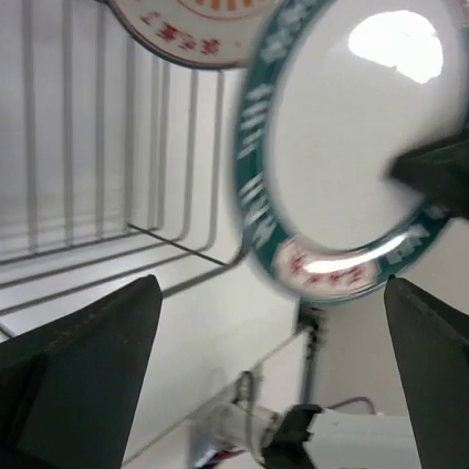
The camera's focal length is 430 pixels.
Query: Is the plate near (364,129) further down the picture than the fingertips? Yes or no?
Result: no
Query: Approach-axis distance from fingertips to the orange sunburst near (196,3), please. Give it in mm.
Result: 261 mm
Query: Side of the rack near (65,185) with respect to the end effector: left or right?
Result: left
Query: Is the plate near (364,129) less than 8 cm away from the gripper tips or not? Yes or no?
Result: no
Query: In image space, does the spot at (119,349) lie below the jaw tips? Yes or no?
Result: yes
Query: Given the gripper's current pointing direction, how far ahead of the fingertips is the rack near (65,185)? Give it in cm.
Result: 17.1 cm
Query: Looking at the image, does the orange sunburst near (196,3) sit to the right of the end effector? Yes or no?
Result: no
